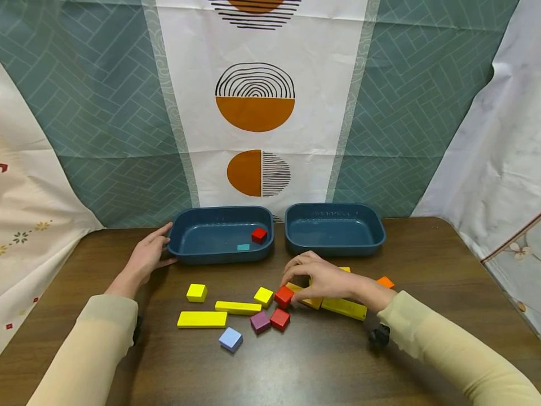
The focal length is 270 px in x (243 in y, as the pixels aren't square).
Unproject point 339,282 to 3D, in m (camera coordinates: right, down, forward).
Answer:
(0.123, 0.157, 0.464)

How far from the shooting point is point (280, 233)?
72.5cm

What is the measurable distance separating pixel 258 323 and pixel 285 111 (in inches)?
18.18

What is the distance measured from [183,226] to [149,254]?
190mm

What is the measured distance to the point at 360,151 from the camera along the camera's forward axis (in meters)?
0.60

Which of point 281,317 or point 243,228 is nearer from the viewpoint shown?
point 281,317

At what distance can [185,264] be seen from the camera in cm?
65.1

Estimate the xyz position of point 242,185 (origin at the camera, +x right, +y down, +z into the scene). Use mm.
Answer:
(-70, -48, 673)

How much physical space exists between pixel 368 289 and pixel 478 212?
1.360 feet

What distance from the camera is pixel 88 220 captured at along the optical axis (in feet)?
2.26

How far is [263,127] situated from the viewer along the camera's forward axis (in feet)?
1.86

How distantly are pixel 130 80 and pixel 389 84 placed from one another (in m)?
0.47

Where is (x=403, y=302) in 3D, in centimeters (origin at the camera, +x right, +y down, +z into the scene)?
(21.0, 17.4, 40.1)

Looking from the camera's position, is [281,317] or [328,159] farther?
[328,159]

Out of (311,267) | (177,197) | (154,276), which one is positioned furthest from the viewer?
(177,197)

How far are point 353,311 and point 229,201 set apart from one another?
1.345 feet

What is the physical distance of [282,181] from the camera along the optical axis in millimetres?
666

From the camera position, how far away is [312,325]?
52.7cm

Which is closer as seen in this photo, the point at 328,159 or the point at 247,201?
the point at 328,159

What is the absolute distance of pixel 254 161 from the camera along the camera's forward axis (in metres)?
0.63

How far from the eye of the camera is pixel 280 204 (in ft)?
2.33

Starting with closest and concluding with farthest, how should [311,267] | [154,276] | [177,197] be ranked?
1. [311,267]
2. [154,276]
3. [177,197]

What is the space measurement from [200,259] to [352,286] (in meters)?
0.36
